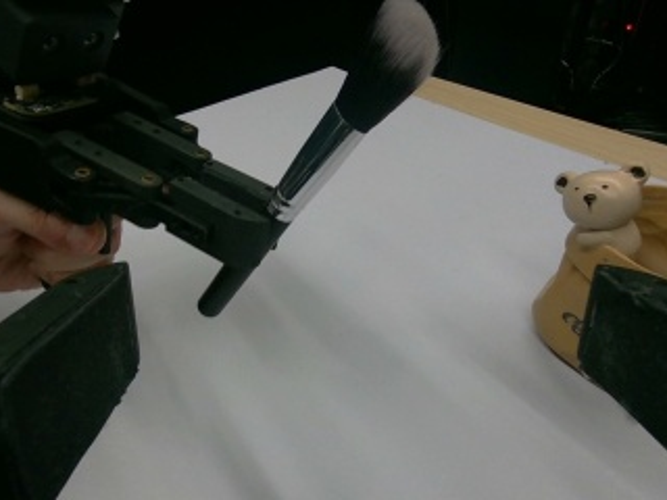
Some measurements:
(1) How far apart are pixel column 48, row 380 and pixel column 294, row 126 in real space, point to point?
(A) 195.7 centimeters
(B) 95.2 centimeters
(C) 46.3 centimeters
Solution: C
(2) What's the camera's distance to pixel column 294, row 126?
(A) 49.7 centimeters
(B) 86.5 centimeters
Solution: A
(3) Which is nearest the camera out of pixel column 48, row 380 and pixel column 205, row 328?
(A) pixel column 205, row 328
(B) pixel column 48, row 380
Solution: B
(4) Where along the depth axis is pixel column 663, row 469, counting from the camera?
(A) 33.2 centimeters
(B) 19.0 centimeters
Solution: B
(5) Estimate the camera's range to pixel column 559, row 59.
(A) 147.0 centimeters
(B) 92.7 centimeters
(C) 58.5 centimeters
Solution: A
